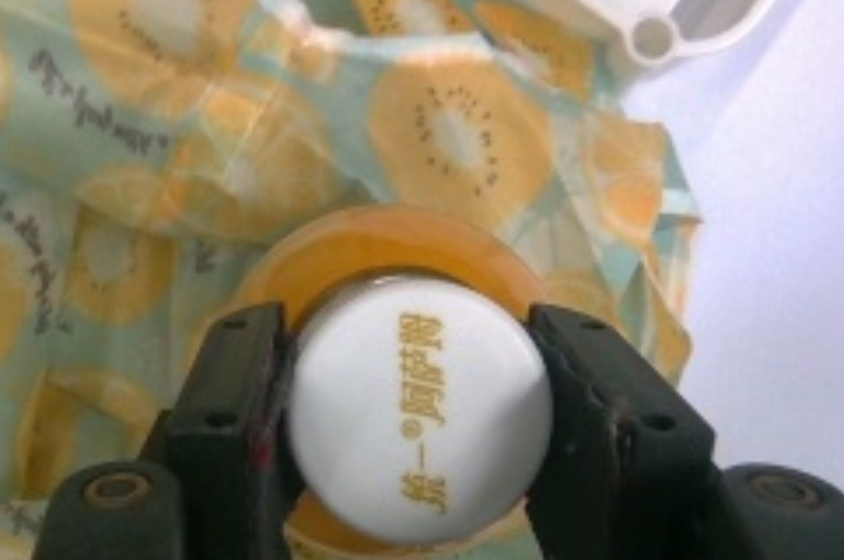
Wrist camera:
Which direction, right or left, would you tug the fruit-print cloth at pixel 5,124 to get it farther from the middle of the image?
left

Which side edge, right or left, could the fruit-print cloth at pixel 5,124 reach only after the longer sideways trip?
right

